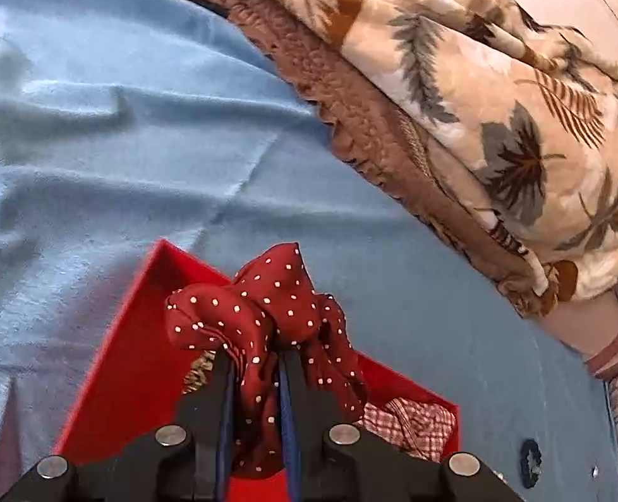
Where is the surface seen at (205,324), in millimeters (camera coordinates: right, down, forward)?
(-30, 21, 108)

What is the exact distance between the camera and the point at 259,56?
373mm

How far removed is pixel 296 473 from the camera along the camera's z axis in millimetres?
70

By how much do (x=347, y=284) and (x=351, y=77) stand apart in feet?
0.755

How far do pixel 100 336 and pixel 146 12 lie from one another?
12.80 inches

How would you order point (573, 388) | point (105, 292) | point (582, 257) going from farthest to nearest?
1. point (573, 388)
2. point (582, 257)
3. point (105, 292)

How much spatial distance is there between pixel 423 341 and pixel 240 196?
0.202m

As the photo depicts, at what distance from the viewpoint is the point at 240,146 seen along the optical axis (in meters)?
0.315

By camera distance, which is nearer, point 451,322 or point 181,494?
point 181,494

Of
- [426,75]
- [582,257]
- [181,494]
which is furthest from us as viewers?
[582,257]

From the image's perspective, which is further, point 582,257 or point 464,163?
point 582,257

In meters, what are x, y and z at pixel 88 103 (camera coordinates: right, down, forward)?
(-0.150, -0.106, 0.226)

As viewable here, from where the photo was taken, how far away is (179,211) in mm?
232

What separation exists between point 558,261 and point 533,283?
0.188 feet

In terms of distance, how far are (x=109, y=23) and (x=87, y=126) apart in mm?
161

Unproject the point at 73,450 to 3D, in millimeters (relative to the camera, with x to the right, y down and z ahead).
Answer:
(-80, 71, 105)

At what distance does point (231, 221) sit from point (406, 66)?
24.3 centimetres

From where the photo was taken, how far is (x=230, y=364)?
0.103 meters

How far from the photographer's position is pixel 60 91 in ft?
0.713

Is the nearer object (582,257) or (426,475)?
(426,475)

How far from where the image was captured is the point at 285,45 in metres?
0.388

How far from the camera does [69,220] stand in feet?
0.589

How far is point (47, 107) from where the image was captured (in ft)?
0.651
